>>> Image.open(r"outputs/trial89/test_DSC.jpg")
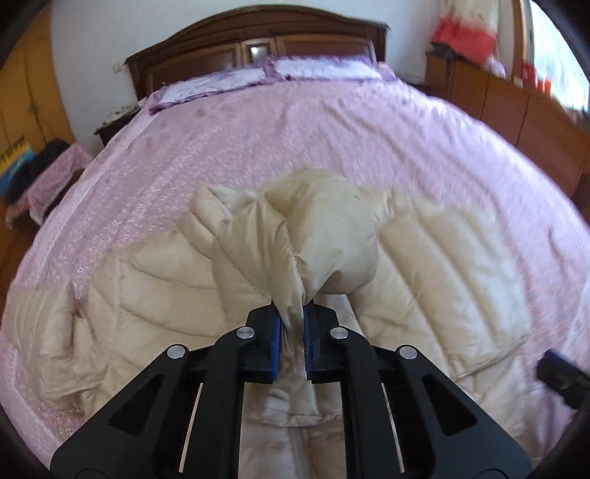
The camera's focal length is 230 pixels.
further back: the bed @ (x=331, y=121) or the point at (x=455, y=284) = the bed @ (x=331, y=121)
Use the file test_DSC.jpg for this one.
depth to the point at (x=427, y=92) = 137.2 cm
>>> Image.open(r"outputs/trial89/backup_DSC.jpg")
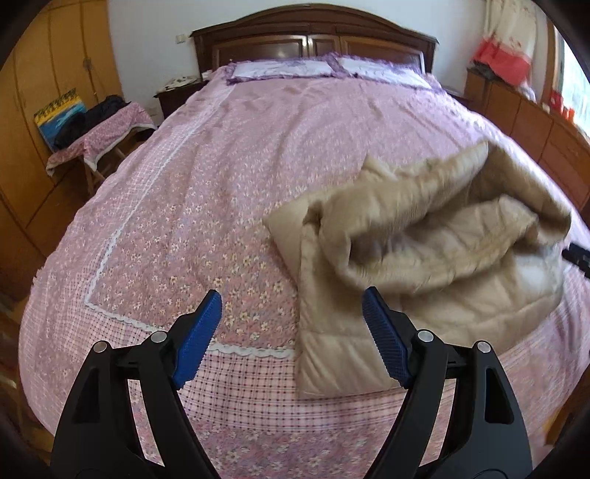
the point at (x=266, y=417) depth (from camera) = 15.1 cm
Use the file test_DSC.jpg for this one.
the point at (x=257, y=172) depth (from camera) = 36.7 cm
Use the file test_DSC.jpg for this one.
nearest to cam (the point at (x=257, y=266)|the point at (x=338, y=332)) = the point at (x=338, y=332)
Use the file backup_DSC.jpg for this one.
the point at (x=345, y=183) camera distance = 36.1 cm
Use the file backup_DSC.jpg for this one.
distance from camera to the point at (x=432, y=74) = 126.0 cm
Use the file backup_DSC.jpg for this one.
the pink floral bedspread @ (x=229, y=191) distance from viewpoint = 36.0 cm
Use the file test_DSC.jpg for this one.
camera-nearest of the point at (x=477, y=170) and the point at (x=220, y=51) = the point at (x=477, y=170)
